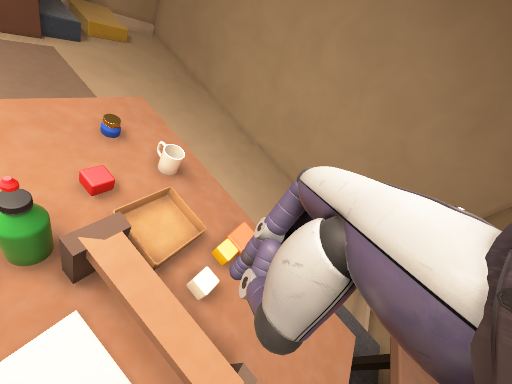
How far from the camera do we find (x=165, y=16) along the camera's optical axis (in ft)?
8.93

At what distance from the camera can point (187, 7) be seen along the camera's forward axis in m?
2.52

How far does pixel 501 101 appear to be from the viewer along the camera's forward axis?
1.53m

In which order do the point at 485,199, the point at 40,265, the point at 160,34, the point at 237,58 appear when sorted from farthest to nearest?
1. the point at 160,34
2. the point at 237,58
3. the point at 485,199
4. the point at 40,265

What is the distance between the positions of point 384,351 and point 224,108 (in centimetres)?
292.1

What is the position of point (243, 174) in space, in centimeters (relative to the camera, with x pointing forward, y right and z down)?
(221.8, -13.3, -18.6)

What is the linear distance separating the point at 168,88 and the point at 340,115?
6.241ft

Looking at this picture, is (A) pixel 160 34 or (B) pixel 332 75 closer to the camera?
(B) pixel 332 75

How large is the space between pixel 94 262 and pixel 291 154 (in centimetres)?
235.2

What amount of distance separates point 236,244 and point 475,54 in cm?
218.6

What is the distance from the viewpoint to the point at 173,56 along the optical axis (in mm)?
2869

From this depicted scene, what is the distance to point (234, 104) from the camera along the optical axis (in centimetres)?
267.9

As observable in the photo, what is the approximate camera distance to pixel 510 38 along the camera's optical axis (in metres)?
1.41

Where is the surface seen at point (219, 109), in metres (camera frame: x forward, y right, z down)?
(2.728, -0.476, -1.076)

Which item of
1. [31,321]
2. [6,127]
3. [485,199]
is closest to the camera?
[31,321]

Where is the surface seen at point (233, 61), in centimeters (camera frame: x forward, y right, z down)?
(247.3, -26.6, -154.3)

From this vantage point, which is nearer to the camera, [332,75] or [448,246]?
[448,246]

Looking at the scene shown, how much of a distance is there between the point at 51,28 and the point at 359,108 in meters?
2.81

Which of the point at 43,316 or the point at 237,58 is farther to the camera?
the point at 237,58

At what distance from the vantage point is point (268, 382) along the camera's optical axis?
0.54 m

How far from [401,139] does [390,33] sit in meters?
0.87

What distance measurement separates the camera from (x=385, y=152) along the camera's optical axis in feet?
6.65

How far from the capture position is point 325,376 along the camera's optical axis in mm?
635
